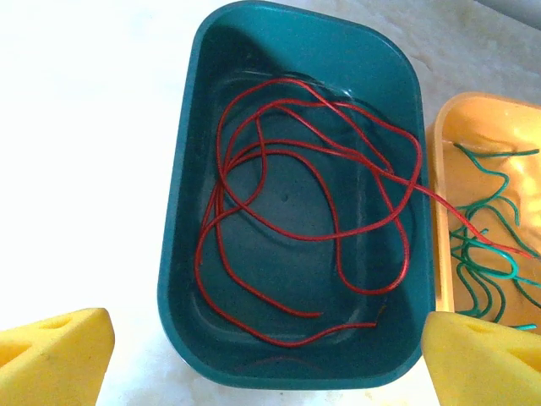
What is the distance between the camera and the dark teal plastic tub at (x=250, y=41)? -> Roughly 25.3 centimetres.
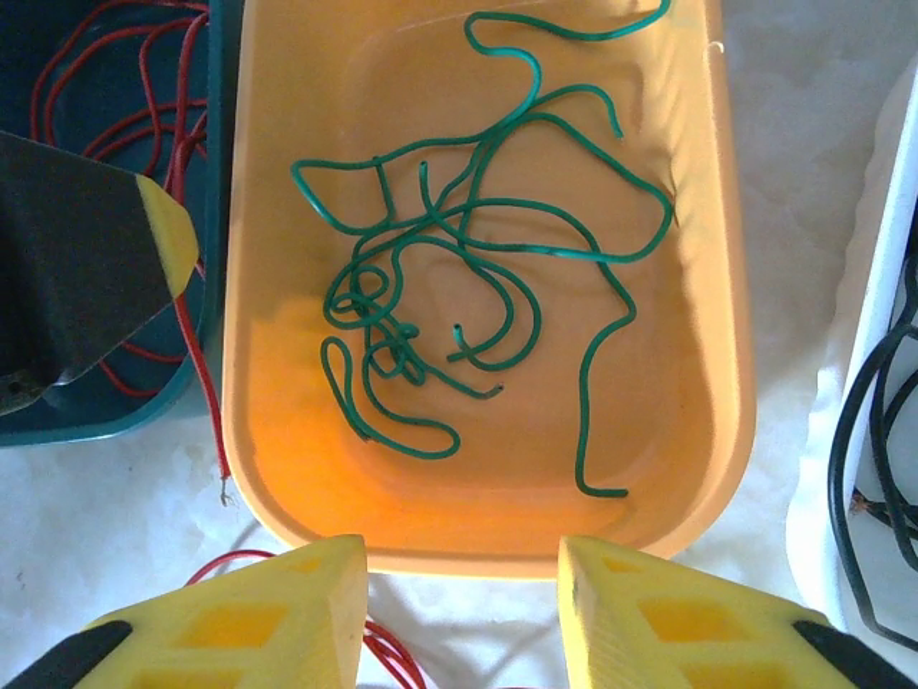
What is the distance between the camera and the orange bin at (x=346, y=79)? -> Roughly 26.2 centimetres.
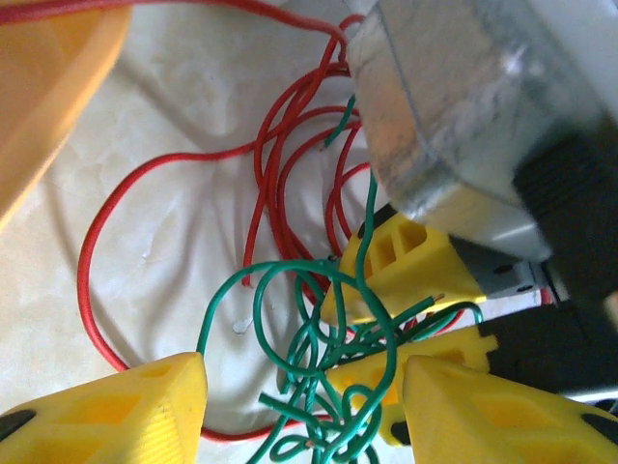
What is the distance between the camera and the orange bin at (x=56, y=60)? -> Roughly 12.9 centimetres.
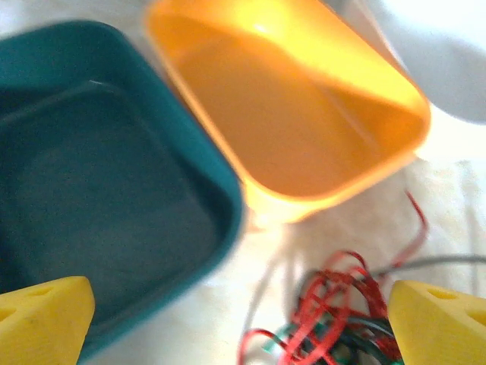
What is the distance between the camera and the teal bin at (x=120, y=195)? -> Roughly 24.3 centimetres.
